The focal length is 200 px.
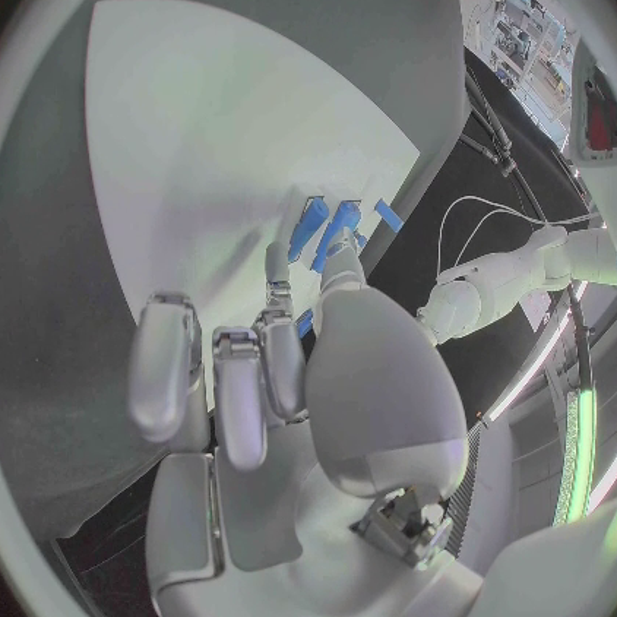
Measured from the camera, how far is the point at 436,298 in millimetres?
314

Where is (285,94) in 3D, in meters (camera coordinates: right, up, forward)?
(-0.011, 0.081, 0.071)

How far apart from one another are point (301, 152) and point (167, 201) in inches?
3.10

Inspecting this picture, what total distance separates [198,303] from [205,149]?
0.09 m

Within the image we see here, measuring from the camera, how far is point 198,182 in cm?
7.3

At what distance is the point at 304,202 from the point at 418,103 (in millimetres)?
171

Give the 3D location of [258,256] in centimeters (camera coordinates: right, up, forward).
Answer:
(-3.9, 3.2, 14.6)

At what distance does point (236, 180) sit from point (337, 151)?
8.0 cm

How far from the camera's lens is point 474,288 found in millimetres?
277

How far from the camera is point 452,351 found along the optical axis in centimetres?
88.6

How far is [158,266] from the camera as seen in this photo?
8.3 centimetres

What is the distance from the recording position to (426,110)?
0.17 m

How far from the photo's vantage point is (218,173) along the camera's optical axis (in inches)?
3.06

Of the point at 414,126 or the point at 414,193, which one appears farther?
the point at 414,193

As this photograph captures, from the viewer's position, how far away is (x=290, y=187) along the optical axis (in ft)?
0.39

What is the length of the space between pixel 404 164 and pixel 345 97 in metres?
0.20

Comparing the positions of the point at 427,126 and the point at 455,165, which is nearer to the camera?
the point at 427,126

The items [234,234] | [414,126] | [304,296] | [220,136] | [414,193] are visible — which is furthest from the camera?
[414,193]

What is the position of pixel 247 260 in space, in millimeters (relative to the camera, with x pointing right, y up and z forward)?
(-45, 28, 140)

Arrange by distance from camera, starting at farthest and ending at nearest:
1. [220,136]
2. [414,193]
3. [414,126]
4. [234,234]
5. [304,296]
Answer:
[414,193] > [304,296] > [414,126] > [234,234] > [220,136]

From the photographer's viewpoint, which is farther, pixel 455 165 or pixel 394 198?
pixel 455 165

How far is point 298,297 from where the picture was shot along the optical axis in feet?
0.94
